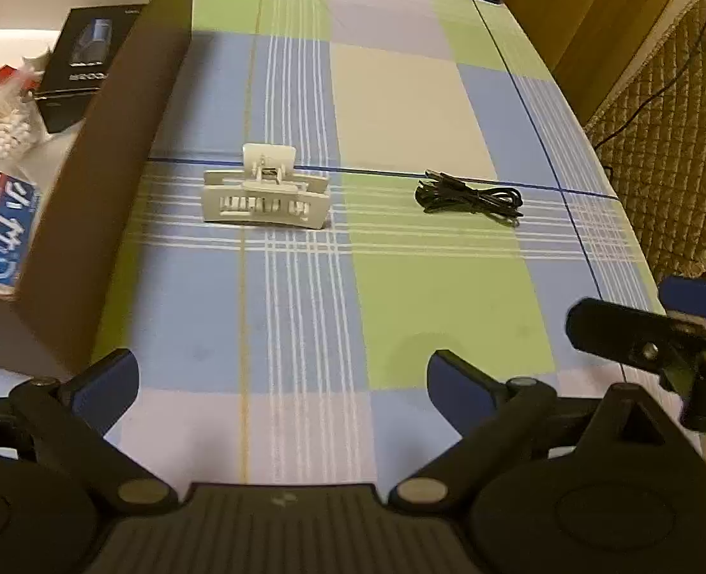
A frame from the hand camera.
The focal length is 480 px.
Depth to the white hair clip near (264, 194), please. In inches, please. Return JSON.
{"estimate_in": 11.4}
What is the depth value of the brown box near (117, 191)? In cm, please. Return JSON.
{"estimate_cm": 25.7}
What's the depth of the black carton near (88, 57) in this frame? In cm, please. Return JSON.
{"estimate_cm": 29.1}
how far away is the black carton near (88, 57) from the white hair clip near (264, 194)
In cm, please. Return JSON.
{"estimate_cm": 18.5}
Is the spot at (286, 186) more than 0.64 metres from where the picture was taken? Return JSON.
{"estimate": false}
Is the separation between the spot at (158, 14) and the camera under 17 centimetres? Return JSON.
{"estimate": false}
